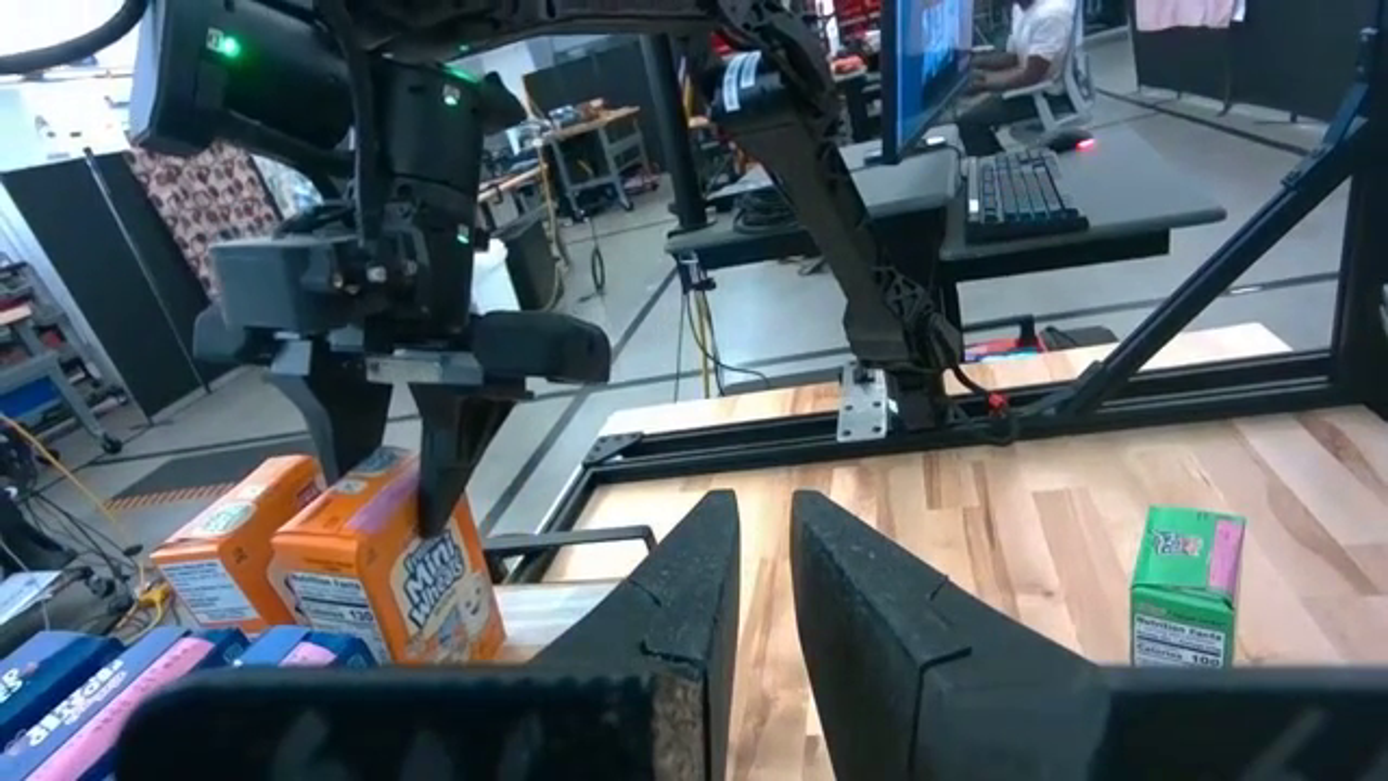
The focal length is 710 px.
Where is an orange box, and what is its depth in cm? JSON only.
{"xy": [393, 586], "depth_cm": 29.5}
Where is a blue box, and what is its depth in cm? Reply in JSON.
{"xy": [66, 749], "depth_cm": 19.8}
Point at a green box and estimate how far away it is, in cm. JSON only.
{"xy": [1193, 539], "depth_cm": 35.1}
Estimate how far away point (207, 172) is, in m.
4.940
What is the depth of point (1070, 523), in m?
0.557
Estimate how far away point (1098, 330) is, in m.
2.495
